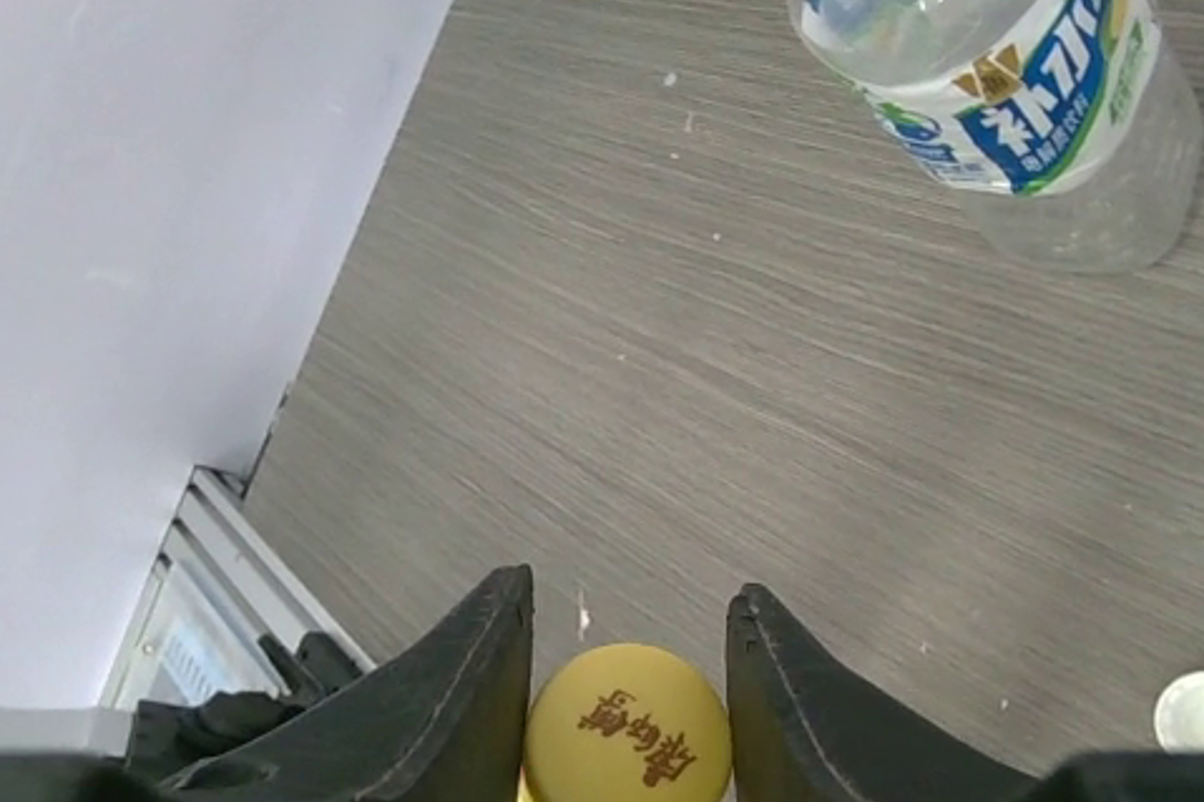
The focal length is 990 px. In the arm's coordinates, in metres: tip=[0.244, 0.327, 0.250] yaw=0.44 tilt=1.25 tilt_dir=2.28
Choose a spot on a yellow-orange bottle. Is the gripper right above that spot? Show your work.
Yellow-orange bottle: pixel (609, 785)
Going straight down, the gripper lands at: (1081, 692)
Gap right in the picture ≈ 0.013 m (measured in the arm's xy plane; from this camera angle, the point appears left of the landing spot)
Gap up in the picture ≈ -0.026 m
Picture right, in the arm's axes = (cos(yaw), sin(yaw)) = (cos(0.44), sin(0.44)) = (0.905, 0.426)
Picture up, in the arm's axes = (-sin(yaw), cos(yaw)) = (-0.426, 0.905)
Move = gap right × picture right + gap up × picture up = 0.013 × (0.905, 0.426) + (-0.026) × (-0.426, 0.905) = (0.023, -0.018) m
Target = tip + move = (0.244, 0.327) + (0.023, -0.018) = (0.267, 0.309) m
Distance to move = √(0.023² + (-0.018)²) = 0.029 m
Lined up (within 0.02 m)? 0.029 ≥ 0.02, so no
